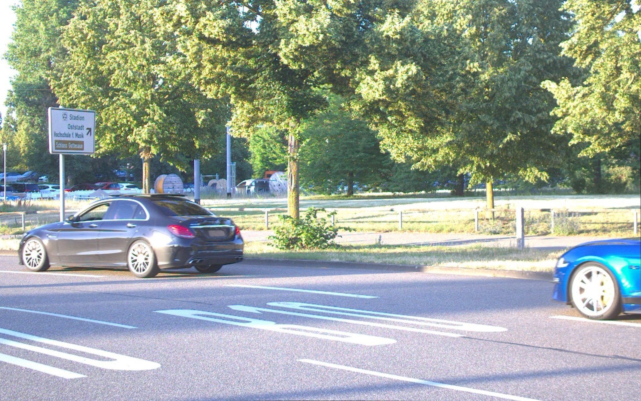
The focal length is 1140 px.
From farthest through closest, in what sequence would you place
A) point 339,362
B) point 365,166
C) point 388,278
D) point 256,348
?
point 365,166
point 388,278
point 256,348
point 339,362

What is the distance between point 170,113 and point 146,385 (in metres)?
28.8

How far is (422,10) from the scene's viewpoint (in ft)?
85.7

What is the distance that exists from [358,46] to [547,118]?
7.07 metres

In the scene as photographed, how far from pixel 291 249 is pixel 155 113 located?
45.3 feet

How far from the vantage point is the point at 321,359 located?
996 centimetres

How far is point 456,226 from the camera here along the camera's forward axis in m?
31.0

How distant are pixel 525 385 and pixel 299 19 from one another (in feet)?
54.6

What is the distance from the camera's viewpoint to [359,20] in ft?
81.8

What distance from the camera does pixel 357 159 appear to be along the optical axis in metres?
70.3

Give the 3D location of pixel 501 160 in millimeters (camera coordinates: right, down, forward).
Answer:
(4949, -969, 30962)

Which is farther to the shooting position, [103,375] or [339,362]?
[339,362]

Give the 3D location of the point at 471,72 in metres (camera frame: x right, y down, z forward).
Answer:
(3.44, -2.76, 25.59)

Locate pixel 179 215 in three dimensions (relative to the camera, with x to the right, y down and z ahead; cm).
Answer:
(-236, 33, 1946)

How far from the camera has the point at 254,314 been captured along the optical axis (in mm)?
13674

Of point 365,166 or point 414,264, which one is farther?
point 365,166

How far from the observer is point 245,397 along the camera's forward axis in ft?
26.9

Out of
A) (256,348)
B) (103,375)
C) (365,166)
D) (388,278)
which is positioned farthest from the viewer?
(365,166)

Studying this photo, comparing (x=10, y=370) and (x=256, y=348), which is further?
(x=256, y=348)

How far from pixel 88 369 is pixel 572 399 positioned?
12.8ft

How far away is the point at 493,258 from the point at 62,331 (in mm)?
11702

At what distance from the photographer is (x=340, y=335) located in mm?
11758

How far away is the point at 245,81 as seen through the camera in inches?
1053
